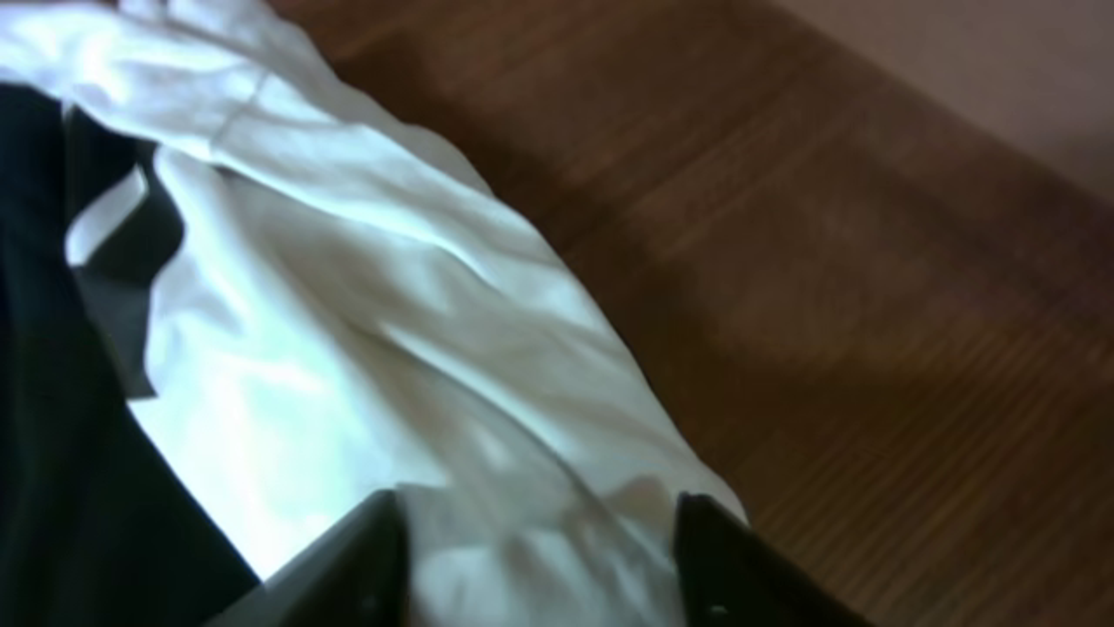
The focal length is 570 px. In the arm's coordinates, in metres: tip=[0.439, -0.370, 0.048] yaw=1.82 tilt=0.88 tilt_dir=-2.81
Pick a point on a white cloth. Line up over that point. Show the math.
White cloth: pixel (389, 354)
Where the gripper would land: (550, 519)
Error right in the picture: about -0.031 m
Error up in the picture: about 0.031 m
Picture right, in the arm's axes = (cos(yaw), sin(yaw)) = (cos(1.82), sin(1.82)) = (-0.247, 0.969)
Picture up, in the arm's axes = (-sin(yaw), cos(yaw)) = (-0.969, -0.247)
Move = error right * picture right + error up * picture up = -0.031 * (-0.247, 0.969) + 0.031 * (-0.969, -0.247) = (-0.022, -0.038) m
New position = tip + move = (0.439, -0.370) + (-0.022, -0.038) = (0.417, -0.408) m
Length of the move = sqrt((-0.022)^2 + (-0.038)^2) = 0.044 m
Lined up before moving (within 0.02 m)? 0.044 >= 0.02, so no
